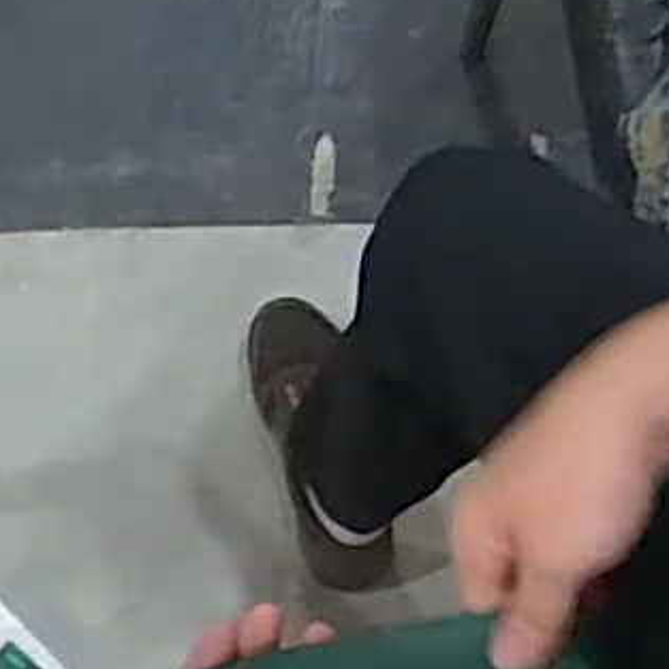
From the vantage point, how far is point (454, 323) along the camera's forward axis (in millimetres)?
699

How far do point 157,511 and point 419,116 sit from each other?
49.6 centimetres

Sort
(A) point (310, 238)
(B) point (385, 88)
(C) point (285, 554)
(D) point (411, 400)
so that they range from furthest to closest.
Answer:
(B) point (385, 88)
(A) point (310, 238)
(C) point (285, 554)
(D) point (411, 400)

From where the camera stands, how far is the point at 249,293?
1.242m

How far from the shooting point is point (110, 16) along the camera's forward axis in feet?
4.688

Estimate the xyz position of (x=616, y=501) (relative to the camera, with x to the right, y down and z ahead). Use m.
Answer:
(0.111, 0.066, 0.521)

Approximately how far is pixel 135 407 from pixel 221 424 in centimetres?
8.4

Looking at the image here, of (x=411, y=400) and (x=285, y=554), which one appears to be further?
(x=285, y=554)

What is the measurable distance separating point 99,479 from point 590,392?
0.735 meters

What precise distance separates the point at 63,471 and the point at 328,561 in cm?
25.5

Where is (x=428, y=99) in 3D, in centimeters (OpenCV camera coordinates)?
(9.6, -24.1, 138.0)

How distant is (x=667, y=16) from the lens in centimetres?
81.3

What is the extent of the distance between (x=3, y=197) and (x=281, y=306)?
33.2 centimetres

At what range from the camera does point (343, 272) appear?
1223 mm

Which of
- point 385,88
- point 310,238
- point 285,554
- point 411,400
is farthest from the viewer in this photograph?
point 385,88

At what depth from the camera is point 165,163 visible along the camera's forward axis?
132.7 centimetres

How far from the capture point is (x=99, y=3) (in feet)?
4.732

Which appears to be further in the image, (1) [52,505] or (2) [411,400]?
(1) [52,505]

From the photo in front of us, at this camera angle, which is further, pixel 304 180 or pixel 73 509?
pixel 304 180

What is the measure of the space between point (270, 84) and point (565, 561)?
93.7 centimetres

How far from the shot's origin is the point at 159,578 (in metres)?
1.155

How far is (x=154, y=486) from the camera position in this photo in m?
1.178

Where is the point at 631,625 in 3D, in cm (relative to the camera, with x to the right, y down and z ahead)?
(12.8, 12.6, 56.7)
